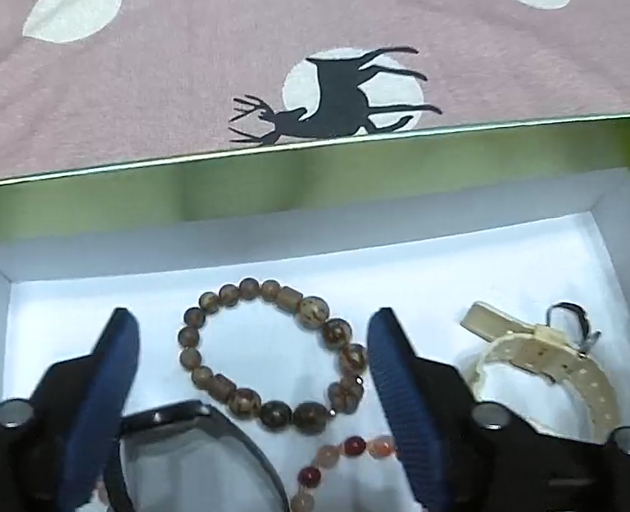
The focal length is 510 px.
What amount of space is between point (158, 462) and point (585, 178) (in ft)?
0.656

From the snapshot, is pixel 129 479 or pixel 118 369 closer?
pixel 118 369

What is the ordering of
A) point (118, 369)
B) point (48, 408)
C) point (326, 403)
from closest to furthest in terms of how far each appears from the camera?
1. point (48, 408)
2. point (118, 369)
3. point (326, 403)

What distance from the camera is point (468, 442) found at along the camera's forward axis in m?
0.080

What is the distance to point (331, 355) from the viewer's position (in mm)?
188

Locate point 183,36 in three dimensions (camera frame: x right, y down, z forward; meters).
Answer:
(-0.074, -0.125, 0.262)

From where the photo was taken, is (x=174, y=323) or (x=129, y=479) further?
(x=174, y=323)

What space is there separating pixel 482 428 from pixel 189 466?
4.78 inches

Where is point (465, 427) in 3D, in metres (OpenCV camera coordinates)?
(0.027, 0.031, 0.083)

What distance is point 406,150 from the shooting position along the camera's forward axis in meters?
0.149

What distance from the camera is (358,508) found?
16.3 cm

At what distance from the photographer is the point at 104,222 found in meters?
0.155

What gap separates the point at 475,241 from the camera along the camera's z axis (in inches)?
8.29

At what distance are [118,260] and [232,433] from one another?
0.256ft

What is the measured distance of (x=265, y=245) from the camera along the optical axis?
0.612ft

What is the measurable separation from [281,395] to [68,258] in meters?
0.094

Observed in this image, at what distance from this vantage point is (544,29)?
28.5 cm

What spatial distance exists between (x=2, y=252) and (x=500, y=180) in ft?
0.614

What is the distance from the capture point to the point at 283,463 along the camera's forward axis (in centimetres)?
16.9

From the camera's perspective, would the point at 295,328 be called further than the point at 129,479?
Yes

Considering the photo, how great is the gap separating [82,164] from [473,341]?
0.635 ft

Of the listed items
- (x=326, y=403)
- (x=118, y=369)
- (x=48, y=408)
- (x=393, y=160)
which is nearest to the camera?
(x=48, y=408)

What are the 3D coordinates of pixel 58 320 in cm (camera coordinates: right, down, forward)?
(-10.2, 2.9, 18.4)
